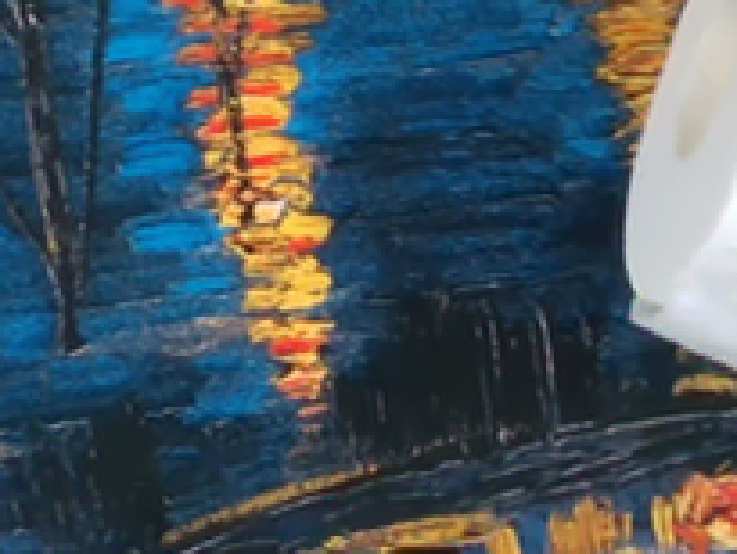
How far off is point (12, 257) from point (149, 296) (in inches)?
1.55

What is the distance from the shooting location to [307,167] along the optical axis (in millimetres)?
449

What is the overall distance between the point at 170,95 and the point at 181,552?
128 mm

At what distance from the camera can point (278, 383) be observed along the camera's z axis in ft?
1.498

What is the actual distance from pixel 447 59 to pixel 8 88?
0.121 metres

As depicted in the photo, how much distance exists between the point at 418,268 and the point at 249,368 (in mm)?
55

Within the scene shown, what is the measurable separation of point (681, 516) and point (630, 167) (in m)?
0.099

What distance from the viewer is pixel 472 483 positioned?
0.461 metres

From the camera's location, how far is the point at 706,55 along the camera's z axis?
15.86 inches

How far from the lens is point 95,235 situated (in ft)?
1.477

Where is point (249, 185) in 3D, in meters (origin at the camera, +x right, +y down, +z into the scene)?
(-0.033, -0.025, 0.450)

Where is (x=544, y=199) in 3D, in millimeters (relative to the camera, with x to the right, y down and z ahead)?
(49, -22, 451)

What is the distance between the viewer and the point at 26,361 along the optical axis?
455 mm

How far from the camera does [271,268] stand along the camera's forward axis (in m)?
0.453

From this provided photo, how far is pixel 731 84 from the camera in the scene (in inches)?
14.62

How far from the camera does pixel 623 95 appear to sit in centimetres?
44.8

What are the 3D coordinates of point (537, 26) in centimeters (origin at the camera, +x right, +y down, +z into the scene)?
(4.7, -6.9, 44.3)

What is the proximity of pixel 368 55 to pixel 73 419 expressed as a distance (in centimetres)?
13.1

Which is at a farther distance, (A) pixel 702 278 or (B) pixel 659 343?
(B) pixel 659 343
